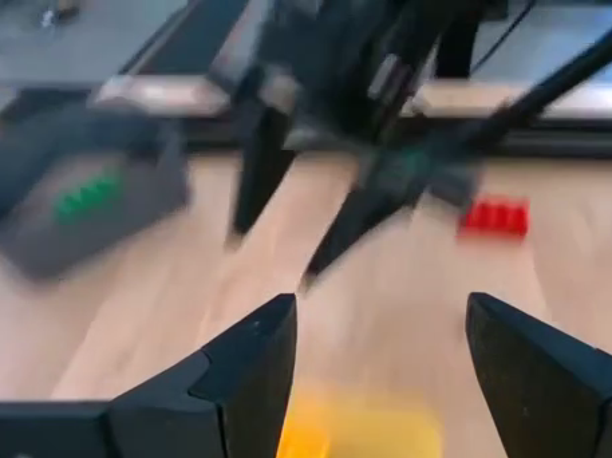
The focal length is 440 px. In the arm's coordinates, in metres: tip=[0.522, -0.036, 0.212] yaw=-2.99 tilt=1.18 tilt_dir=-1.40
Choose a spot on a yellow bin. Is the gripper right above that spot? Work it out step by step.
Yellow bin: pixel (358, 431)
Spot straight below the gripper: below the picture
Offset right in the picture ≈ -0.005 m
Offset up in the picture ≈ 0.045 m
Picture right, in the arm's axes = (cos(yaw), sin(yaw)) = (cos(-2.99), sin(-2.99)) = (-0.989, -0.151)
Picture up, in the arm's axes = (-sin(yaw), cos(yaw)) = (0.151, -0.989)
Move = offset right × picture right + offset up × picture up = -0.005 × (-0.989, -0.151) + 0.045 × (0.151, -0.989) = (0.012, -0.044) m
New position = tip + move = (0.522, -0.036) + (0.012, -0.044) = (0.534, -0.080) m
Length of the move = √(0.012² + (-0.044)²) = 0.046 m
Lined up (within 0.02 m)? 0.046 ≥ 0.02, so no
